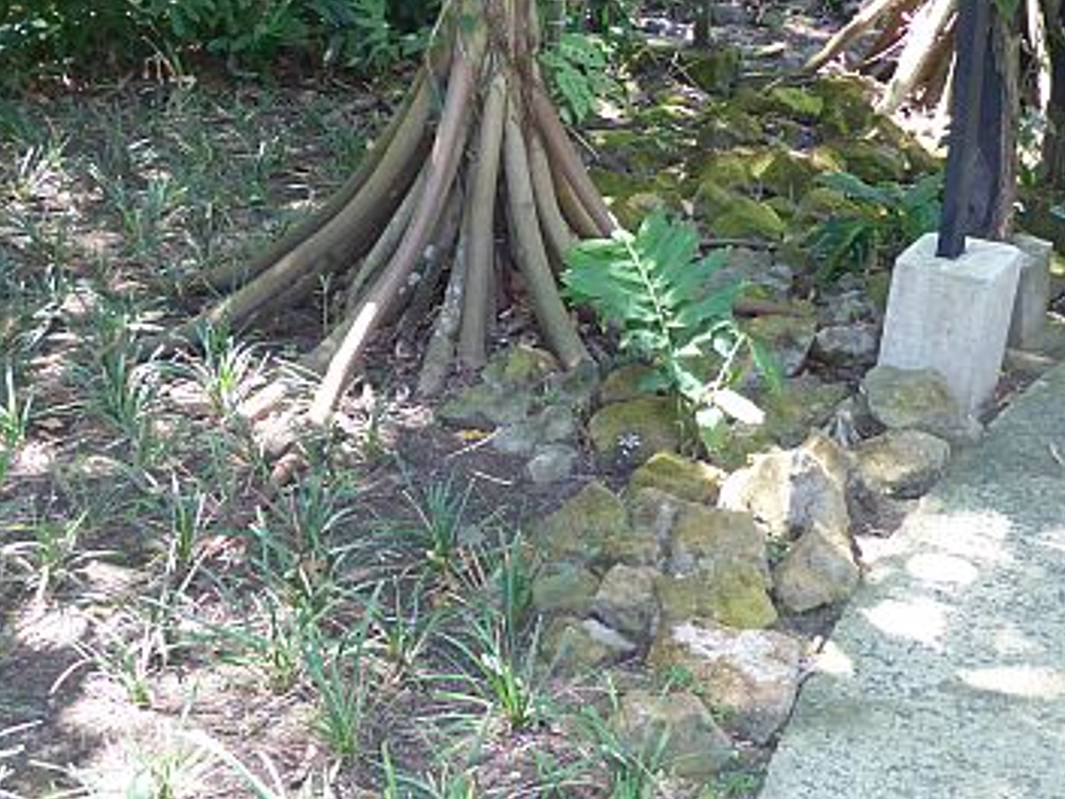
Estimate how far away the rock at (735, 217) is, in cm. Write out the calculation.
Edges: (694, 205), (786, 232)
Actual size: about 28.2 cm
Size in the image = sqrt((786 - 694)^2 + (232 - 205)^2) = 96 px
Focal length: about 1900 px
Distance from the camera = focal length * actual size / size in the image = 1900 * 28.2 / 96 = 558.1 cm
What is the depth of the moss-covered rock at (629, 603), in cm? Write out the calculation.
Edges: (637, 565), (637, 644)
Actual size: about 14.2 cm
Size in the image = 644 - 565 = 79 px
Distance from the camera = focal length * actual size / size in the image = 1900 * 14.2 / 79 = 341.5 cm
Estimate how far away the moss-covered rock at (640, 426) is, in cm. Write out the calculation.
Edges: (585, 430), (682, 430)
Actual size: about 22.1 cm
Size in the image = 682 - 585 = 97 px
Distance from the camera = focal length * actual size / size in the image = 1900 * 22.1 / 97 = 432.9 cm
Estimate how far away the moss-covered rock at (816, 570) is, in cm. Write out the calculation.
Edges: (815, 525), (815, 611)
Actual size: about 16.2 cm
Size in the image = 611 - 525 = 86 px
Distance from the camera = focal length * actual size / size in the image = 1900 * 16.2 / 86 = 357.9 cm
